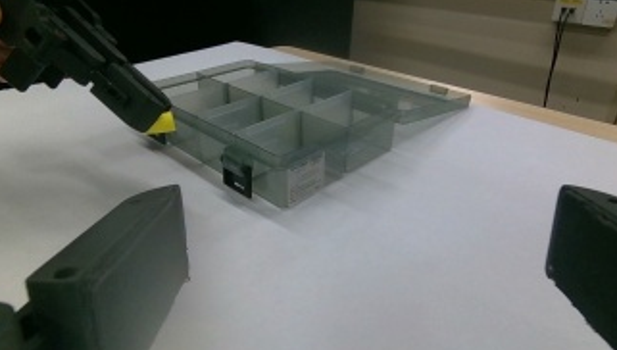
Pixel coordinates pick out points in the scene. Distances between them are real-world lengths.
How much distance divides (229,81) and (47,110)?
20.7 cm

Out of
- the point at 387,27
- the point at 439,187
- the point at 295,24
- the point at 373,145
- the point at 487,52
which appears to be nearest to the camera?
the point at 439,187

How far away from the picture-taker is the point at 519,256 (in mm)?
232

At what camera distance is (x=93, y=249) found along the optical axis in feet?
0.221

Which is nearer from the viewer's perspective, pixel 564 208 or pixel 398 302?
pixel 564 208

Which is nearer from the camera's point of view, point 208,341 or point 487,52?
point 208,341

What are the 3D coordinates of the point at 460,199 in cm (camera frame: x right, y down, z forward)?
(10.5, 1.7, 28.4)

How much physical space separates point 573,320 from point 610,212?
0.486ft

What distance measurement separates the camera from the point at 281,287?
0.219 metres

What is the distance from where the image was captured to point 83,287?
0.190ft

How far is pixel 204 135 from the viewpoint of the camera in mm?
307

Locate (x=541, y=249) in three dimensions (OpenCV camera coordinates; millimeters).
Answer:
(137, 43, 237)

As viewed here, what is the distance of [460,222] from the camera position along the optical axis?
0.858 ft

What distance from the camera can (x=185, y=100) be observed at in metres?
0.360

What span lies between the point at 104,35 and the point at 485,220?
11.00 inches

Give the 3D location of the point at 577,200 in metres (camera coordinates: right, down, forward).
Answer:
(0.056, 0.005, 0.084)

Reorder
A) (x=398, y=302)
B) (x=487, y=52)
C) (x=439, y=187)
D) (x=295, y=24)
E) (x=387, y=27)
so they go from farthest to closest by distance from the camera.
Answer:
(x=387, y=27), (x=487, y=52), (x=295, y=24), (x=439, y=187), (x=398, y=302)

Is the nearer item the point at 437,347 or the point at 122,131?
the point at 437,347

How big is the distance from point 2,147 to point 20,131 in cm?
3.1

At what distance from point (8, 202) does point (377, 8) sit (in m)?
1.559

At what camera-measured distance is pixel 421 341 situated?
186 mm

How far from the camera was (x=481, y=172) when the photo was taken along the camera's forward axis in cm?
31.5

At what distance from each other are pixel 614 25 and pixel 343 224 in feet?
4.395
